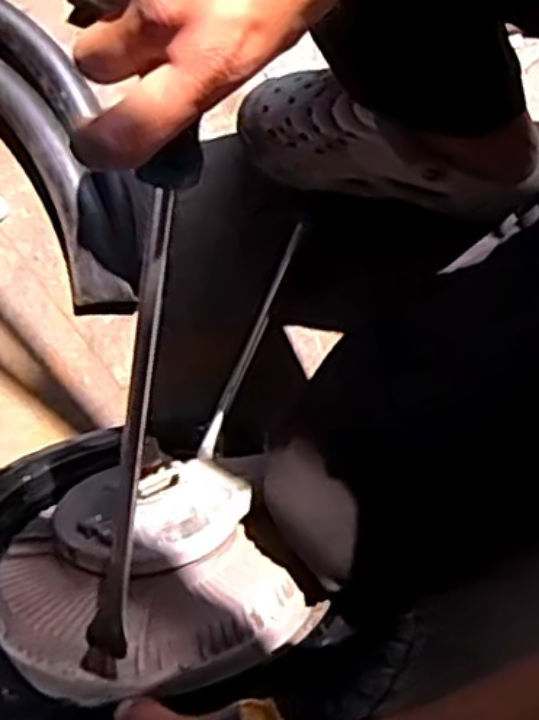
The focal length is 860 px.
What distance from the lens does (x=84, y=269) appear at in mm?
800

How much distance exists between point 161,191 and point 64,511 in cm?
31.9

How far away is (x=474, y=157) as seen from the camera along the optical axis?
2.391 feet

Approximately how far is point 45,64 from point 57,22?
71 mm

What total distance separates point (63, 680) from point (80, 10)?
2.108ft

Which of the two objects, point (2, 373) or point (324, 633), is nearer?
point (324, 633)

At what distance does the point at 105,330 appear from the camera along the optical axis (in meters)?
0.822

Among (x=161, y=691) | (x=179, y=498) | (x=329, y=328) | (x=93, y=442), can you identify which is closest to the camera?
(x=161, y=691)

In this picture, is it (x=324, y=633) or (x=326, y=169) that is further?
(x=326, y=169)

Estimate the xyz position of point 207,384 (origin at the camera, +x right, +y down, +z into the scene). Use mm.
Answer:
(-59, 23, 828)

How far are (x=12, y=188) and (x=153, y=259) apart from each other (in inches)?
20.98

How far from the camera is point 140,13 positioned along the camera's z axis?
0.281 m

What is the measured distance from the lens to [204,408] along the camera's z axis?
0.827m

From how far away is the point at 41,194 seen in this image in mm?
842

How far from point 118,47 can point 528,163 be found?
52.4 centimetres

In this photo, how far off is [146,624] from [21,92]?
1.719ft

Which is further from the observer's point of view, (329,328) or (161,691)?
(329,328)

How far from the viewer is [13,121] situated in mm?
818

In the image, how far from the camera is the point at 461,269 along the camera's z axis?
556 mm

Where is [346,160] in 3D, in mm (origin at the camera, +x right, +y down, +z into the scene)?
(69, -177, 750)

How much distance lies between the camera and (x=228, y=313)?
838 mm

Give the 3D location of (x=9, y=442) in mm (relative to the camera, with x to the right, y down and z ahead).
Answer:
(-239, 75, 817)

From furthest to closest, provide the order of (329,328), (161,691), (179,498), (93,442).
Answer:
(329,328) → (93,442) → (179,498) → (161,691)
